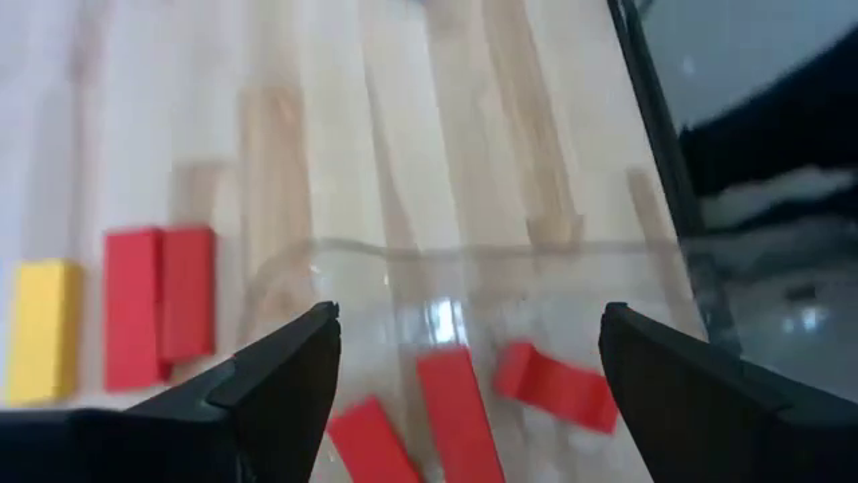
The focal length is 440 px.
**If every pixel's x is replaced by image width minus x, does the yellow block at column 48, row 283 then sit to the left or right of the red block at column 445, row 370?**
Right.

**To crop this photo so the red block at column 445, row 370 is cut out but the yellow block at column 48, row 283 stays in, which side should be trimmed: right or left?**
Right.

